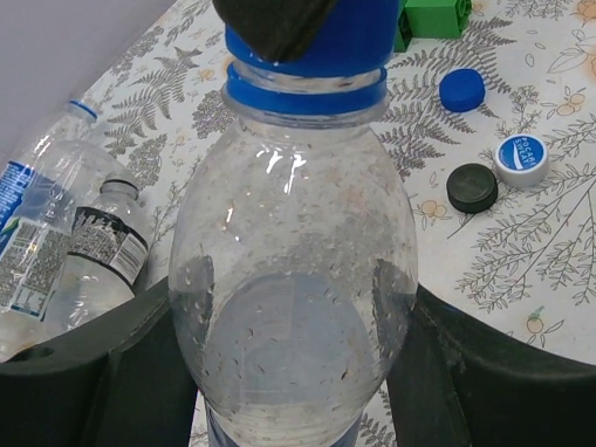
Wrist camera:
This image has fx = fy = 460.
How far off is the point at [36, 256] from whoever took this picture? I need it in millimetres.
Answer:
352mm
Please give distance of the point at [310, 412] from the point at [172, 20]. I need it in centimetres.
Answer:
53.7cm
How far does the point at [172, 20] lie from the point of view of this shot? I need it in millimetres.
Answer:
536mm
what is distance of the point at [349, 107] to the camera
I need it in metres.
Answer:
0.081m
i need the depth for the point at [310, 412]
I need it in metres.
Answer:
0.105m
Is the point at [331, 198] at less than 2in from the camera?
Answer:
No
